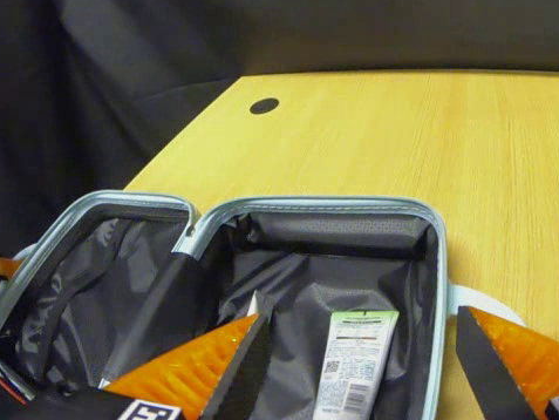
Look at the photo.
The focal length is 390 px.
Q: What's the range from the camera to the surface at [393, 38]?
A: 54.9 cm.
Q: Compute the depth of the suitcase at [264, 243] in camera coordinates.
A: 40.1 cm.
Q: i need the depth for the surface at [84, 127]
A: 84.1 cm.
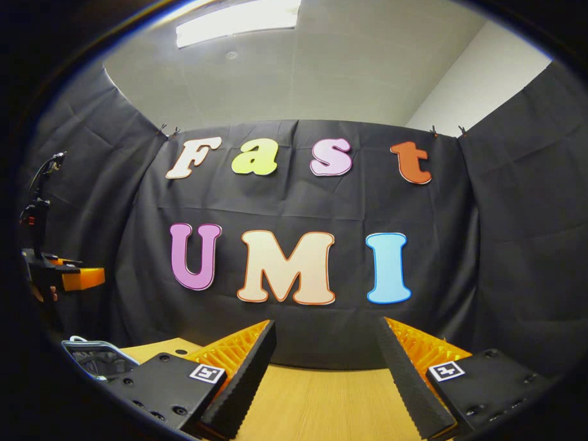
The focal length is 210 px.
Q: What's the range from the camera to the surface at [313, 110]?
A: 221.6 cm.
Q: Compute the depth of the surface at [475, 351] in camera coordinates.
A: 46.2 cm.
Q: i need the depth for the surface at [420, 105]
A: 173.4 cm.
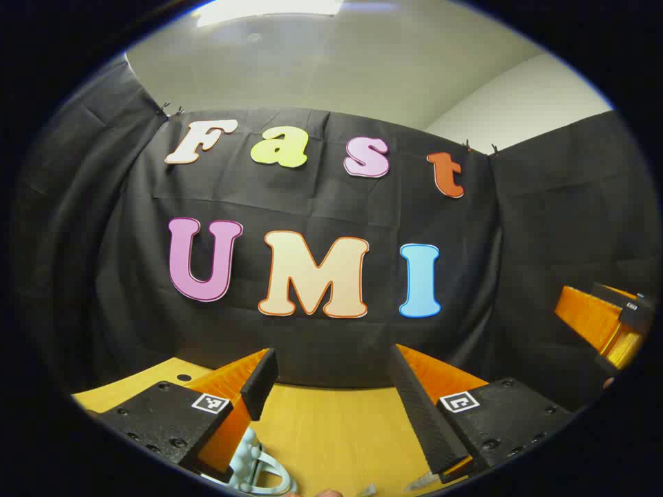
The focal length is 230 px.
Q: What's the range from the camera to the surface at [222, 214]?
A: 64.8 cm.
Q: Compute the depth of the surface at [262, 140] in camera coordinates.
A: 72.5 cm.
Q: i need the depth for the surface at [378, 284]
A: 67.4 cm.
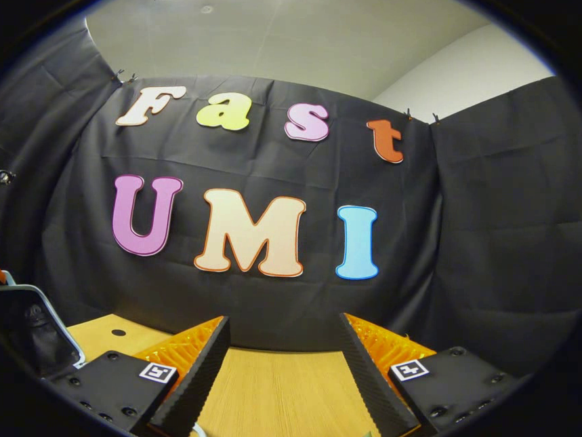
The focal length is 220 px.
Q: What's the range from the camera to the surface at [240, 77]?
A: 88.1 cm.
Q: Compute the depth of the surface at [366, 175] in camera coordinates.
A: 86.7 cm.
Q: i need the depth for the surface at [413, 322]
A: 80.5 cm.
